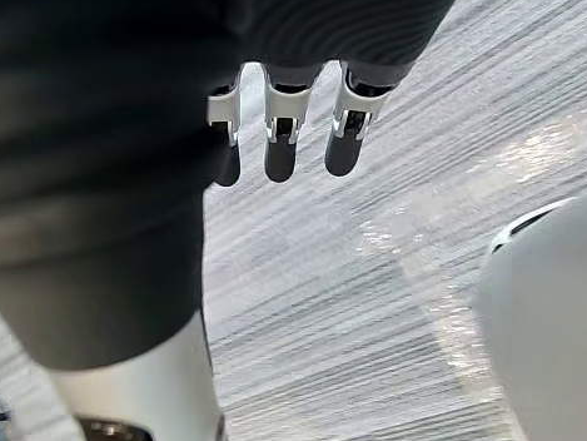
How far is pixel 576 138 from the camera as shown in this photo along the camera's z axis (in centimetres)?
47.3

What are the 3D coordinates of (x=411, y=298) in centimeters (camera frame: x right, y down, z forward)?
(16.9, 11.3, 56.0)

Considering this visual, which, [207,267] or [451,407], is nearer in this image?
[451,407]

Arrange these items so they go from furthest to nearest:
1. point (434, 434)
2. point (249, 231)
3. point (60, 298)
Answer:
1. point (249, 231)
2. point (434, 434)
3. point (60, 298)

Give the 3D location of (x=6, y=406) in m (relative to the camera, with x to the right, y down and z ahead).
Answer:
(-0.823, 0.536, 1.017)

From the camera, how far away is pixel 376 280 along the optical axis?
58.4 cm

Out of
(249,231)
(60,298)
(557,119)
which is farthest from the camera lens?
(249,231)

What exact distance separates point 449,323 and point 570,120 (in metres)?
0.29

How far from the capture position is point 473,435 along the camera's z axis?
521mm

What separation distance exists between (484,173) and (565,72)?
0.15 m

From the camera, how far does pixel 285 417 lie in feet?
2.15

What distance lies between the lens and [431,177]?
544mm

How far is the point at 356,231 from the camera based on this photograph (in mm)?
598

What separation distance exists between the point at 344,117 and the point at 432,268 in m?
0.45

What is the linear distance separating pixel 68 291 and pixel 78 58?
0.03m

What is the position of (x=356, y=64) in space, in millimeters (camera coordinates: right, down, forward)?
(17, -43, 104)

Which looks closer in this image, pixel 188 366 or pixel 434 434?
pixel 188 366

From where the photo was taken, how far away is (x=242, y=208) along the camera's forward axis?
0.70 metres

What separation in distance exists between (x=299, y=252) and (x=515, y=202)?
0.32 meters

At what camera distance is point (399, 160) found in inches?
22.22

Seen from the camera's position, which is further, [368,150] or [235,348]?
[235,348]

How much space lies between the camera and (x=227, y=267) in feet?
2.35

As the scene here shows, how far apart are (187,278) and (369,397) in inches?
23.74
